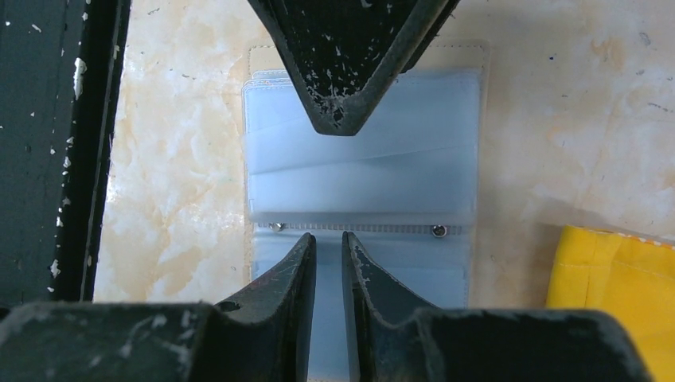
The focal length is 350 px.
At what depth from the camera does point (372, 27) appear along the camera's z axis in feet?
0.22

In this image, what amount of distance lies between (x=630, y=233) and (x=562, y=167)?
0.137 ft

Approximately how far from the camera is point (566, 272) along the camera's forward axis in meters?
0.12

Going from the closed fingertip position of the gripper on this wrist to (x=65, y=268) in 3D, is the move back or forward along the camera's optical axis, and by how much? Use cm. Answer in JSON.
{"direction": "forward", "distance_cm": 2.4}

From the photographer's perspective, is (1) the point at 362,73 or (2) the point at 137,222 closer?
(1) the point at 362,73

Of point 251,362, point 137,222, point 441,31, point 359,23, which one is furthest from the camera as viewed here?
point 137,222

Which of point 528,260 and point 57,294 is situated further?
point 57,294

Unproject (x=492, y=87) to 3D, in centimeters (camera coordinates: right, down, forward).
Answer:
(6.6, -4.5, 14.6)

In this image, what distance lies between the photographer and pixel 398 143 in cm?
14.8

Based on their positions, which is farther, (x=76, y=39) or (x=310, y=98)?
(x=76, y=39)

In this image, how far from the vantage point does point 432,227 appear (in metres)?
0.15

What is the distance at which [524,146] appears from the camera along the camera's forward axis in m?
0.15

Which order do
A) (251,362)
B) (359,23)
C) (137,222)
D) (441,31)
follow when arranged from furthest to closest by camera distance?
(137,222) > (441,31) > (359,23) > (251,362)

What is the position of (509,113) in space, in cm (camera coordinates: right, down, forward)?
(7.3, -3.4, 14.7)

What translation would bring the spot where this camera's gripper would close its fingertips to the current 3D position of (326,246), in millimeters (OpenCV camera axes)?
(-1, 4, 8)

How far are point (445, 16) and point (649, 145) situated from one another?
11.6 cm

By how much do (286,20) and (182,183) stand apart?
114mm

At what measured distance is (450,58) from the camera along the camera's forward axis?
0.15 meters

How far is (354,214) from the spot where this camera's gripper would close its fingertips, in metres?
0.02

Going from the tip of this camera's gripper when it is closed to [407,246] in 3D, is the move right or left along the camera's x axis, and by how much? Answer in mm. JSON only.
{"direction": "right", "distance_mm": 35}

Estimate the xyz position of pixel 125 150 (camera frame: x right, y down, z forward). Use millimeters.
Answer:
(-101, -20, 163)

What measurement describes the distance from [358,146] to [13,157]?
16.7cm

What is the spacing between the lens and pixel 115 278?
0.17 metres

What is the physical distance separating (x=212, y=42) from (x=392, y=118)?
8.7 centimetres

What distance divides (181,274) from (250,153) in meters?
0.07

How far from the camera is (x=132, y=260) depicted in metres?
0.17

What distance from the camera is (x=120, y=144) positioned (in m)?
0.16
